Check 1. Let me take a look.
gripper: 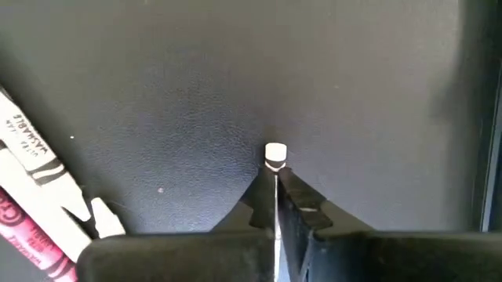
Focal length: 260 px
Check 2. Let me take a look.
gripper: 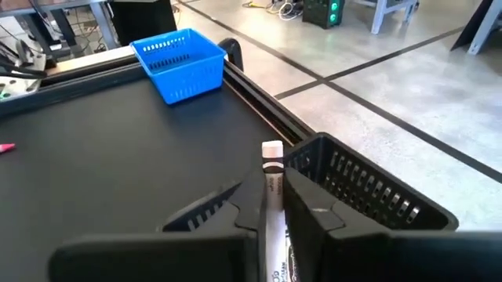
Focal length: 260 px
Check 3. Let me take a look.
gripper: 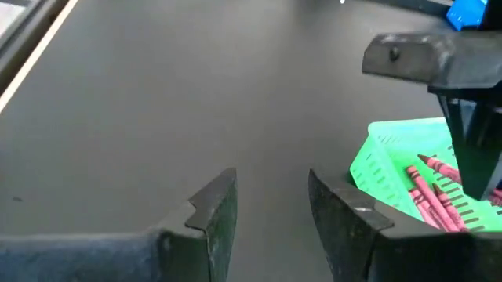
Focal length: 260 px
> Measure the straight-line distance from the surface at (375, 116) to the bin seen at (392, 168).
It comes to 126 mm.
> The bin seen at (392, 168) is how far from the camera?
Approximately 185 mm.
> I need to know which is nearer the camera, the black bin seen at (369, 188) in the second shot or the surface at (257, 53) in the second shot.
I'd say the black bin seen at (369, 188) in the second shot.
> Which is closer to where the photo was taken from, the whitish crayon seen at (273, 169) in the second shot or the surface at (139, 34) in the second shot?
Going with the whitish crayon seen at (273, 169) in the second shot.
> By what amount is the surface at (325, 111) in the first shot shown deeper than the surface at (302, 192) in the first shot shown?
Around 34 mm deeper.
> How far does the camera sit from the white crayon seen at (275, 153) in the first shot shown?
109 mm from the camera.
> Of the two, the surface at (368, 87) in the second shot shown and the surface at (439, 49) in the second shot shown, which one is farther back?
The surface at (439, 49) in the second shot shown is further.
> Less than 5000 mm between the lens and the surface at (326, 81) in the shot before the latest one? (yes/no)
Yes
